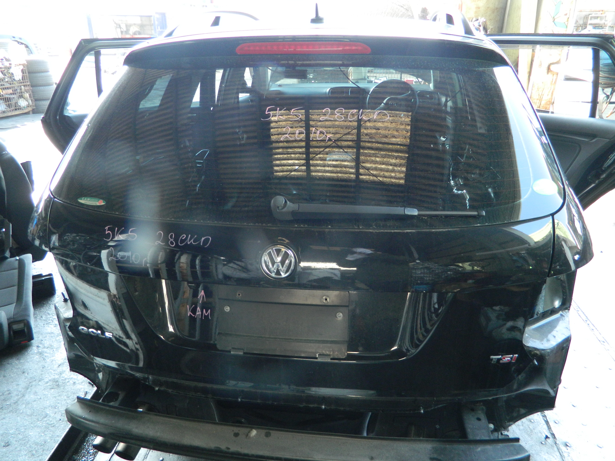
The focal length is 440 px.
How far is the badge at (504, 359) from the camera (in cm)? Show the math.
Endpoints: (489, 357), (518, 355)
True size ≈ 6.8 cm
Size in pixels = √((518 − 489)² + (357 − 355)²) = 29 px
Distance from the camera = focal length × true size / size in pixels = 440 × 6.8 / 29 = 103.2 cm
